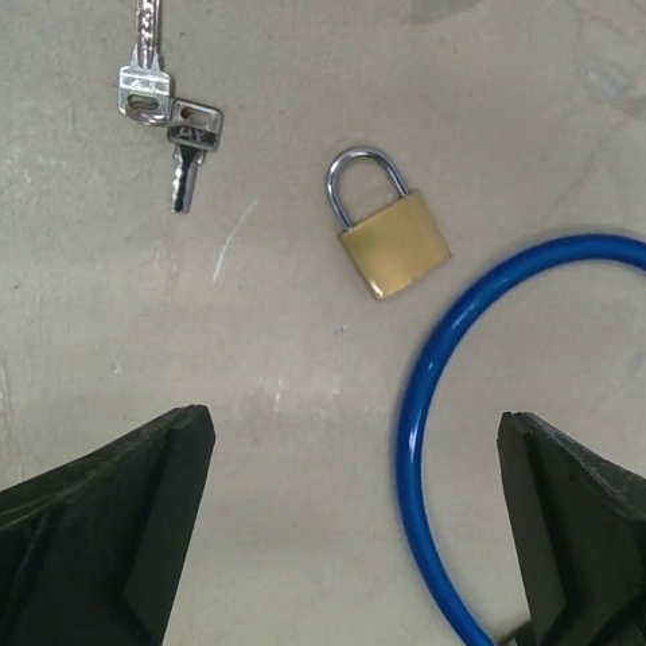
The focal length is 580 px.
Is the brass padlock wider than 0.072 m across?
no
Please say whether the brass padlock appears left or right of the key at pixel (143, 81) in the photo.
right
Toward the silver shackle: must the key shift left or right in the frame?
right
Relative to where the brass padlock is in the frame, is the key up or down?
up
